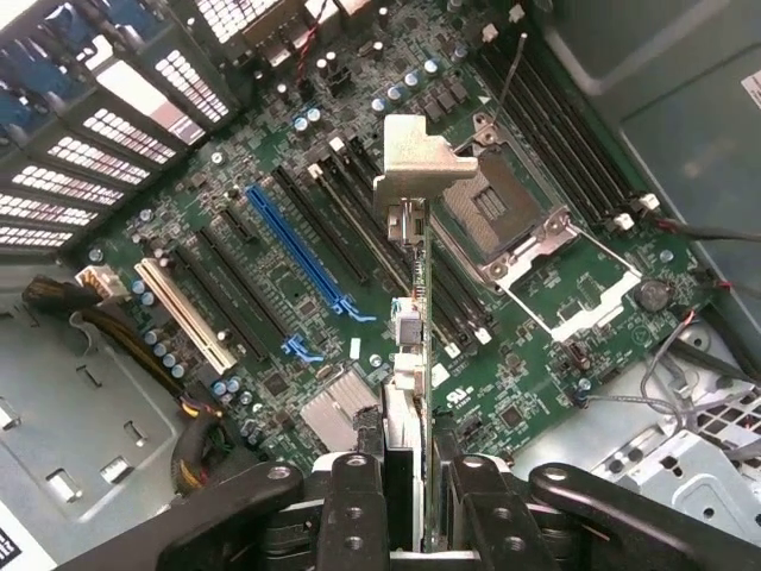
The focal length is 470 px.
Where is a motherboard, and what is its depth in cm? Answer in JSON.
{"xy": [263, 273], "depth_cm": 30.2}
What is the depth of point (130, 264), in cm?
29.9
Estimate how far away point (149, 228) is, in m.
0.30
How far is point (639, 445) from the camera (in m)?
0.33
